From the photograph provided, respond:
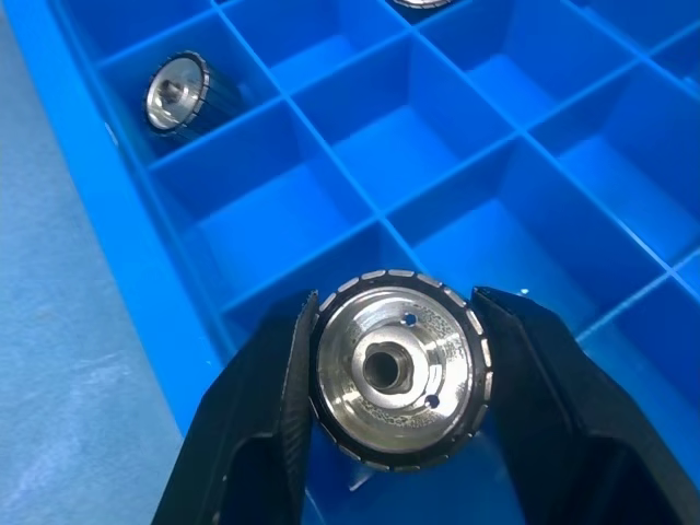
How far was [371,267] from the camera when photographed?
0.449ft

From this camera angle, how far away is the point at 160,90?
0.163 m

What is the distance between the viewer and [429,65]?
0.151m

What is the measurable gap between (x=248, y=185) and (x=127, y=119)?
0.166 ft

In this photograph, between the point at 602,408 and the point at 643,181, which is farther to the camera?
the point at 643,181

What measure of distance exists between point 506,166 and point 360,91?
0.197 feet

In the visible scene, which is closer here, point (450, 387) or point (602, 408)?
point (602, 408)

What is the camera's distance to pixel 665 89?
131 mm

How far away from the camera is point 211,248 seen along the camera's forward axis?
0.158 meters

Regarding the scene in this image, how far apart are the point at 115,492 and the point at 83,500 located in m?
0.010

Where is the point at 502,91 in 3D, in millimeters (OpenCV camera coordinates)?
(61, -70, 170)

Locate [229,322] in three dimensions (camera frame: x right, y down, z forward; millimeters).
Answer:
(-33, 15, 118)

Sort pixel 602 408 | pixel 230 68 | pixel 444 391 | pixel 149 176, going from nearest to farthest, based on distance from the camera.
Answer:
pixel 602 408, pixel 444 391, pixel 149 176, pixel 230 68

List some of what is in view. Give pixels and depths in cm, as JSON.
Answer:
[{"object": "metal roller", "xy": [397, 383], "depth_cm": 8.7}]

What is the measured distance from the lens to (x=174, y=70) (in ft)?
0.529

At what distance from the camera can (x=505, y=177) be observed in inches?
5.63

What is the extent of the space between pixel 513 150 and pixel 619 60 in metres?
0.049

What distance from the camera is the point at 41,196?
18.9 centimetres
